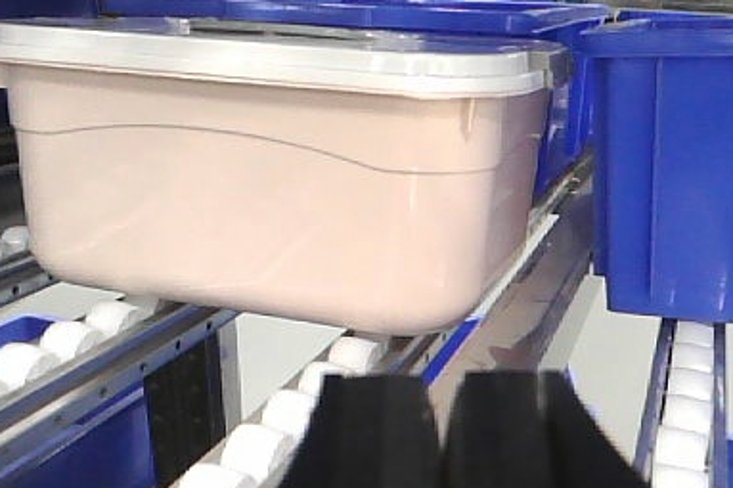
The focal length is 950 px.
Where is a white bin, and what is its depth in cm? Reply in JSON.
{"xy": [339, 180], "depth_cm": 47.4}
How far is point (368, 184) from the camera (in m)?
0.469
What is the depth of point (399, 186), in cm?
46.6
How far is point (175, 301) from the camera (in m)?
0.561
